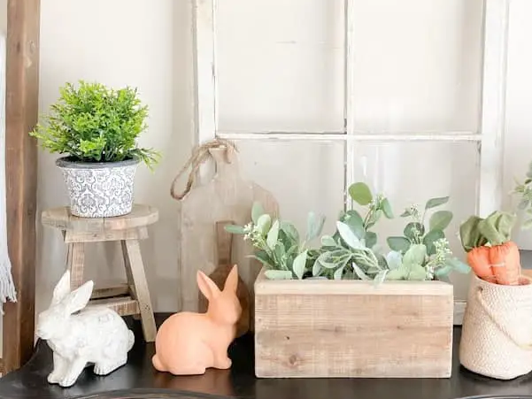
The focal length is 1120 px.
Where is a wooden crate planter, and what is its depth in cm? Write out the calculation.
Pixel: (352, 329)
Edge pixels: (255, 329), (452, 331)
Size in the image = √((452 - 255)² + (331 - 329)²) = 197 px
Actual size ≈ 29.5 cm
Depth = focal length × actual size / size in the image = 1120 × 29.5 / 197 = 167.7 cm
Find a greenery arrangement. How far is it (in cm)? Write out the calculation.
Pixel: (355, 242)
Edge pixels: (228, 230), (450, 244)
Size in the image = √((450 - 228)² + (244 - 230)²) = 222 px
Actual size ≈ 34.0 cm
Depth = focal length × actual size / size in the image = 1120 × 34.0 / 222 = 171.5 cm
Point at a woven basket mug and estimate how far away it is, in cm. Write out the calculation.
Pixel: (502, 329)
Edge pixels: (491, 378), (522, 276)
Size in the image = √((522 - 491)² + (378 - 276)²) = 107 px
Actual size ≈ 15.9 cm
Depth = focal length × actual size / size in the image = 1120 × 15.9 / 107 = 166.4 cm
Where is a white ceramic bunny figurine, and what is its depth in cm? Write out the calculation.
Pixel: (81, 334)
Edge pixels: (54, 287), (106, 374)
Size in the image = √((106 - 54)² + (374 - 287)²) = 101 px
Actual size ≈ 14.8 cm
Depth = focal length × actual size / size in the image = 1120 × 14.8 / 101 = 164.1 cm
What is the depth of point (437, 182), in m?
1.987
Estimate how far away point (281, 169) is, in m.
1.973
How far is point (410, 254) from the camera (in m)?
1.694
